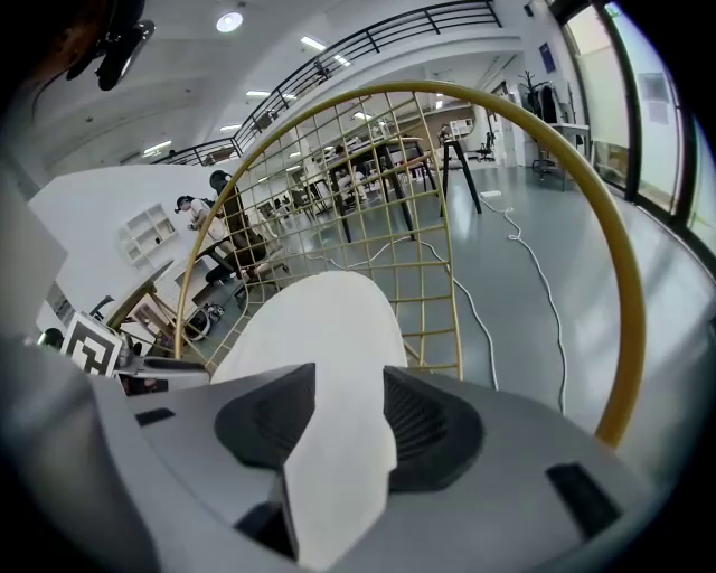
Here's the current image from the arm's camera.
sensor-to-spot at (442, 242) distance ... 1.061 m
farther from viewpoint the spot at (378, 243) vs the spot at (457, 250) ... The spot at (378, 243)
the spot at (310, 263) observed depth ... 1.588 m
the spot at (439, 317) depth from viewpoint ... 0.672 m
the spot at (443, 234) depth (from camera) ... 1.129 m
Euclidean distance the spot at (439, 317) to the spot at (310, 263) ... 1.242 m
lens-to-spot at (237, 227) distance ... 1.188 m
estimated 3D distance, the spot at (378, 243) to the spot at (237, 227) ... 1.170 m
